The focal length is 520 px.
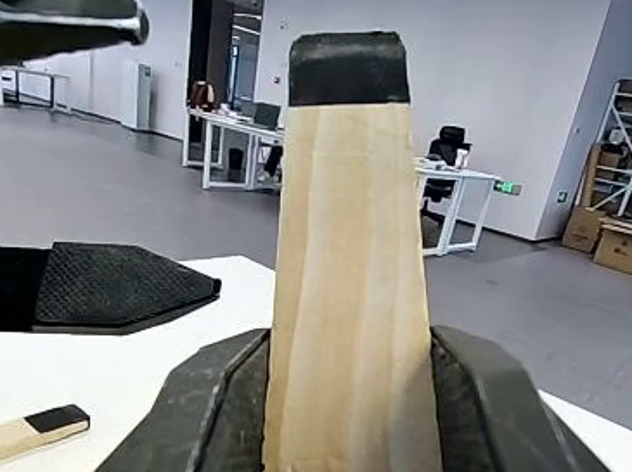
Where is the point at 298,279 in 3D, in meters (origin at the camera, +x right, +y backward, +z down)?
(-0.003, -0.095, 0.008)

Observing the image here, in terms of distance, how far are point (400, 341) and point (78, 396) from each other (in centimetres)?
41.9

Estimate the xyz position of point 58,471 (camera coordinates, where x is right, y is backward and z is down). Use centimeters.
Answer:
(-16.9, -34.2, 15.5)

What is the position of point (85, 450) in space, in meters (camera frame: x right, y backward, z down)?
(-0.161, -0.365, 0.151)

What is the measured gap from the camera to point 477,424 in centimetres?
6.6

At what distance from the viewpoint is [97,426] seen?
0.40 m

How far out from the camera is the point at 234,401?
0.241ft

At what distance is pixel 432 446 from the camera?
0.08 m

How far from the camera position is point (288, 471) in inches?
2.99

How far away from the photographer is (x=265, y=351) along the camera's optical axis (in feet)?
0.28

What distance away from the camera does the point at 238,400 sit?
0.07 metres

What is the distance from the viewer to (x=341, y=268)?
0.307 feet

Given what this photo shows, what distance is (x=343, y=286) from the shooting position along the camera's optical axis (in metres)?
0.09

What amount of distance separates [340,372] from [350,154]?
0.04 m
